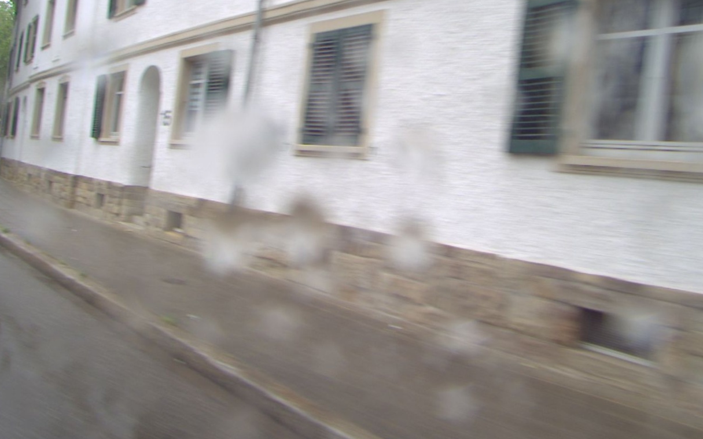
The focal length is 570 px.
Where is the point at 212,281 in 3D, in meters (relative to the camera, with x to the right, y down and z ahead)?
(-1.82, 0.79, 7.55)

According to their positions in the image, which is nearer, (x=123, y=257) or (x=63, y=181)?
(x=123, y=257)

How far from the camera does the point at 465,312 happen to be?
583 centimetres

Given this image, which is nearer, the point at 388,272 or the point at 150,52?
the point at 388,272

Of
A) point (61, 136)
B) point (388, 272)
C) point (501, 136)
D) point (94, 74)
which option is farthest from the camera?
point (61, 136)

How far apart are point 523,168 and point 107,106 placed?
11700 mm

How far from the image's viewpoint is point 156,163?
11537 mm

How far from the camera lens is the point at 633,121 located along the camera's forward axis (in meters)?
5.33

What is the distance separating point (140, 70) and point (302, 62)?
19.3ft

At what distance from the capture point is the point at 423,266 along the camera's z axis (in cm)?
625

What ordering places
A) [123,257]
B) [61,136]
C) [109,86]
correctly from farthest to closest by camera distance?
[61,136], [109,86], [123,257]

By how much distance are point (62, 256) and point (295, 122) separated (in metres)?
3.84

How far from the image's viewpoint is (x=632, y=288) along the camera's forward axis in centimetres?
470

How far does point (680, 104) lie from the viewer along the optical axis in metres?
8.78

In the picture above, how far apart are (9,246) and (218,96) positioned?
3968 millimetres

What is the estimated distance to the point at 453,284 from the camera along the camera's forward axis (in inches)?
236

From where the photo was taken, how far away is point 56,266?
7.60 meters

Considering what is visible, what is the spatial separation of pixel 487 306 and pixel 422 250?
100 cm

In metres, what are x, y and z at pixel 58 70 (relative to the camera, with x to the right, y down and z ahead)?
(-8.80, -4.32, 17.29)

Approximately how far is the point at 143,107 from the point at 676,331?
11328 millimetres

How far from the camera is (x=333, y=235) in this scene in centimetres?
739

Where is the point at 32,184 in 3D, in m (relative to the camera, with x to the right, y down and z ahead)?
(-10.44, -1.13, 18.93)

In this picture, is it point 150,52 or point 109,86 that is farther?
point 109,86
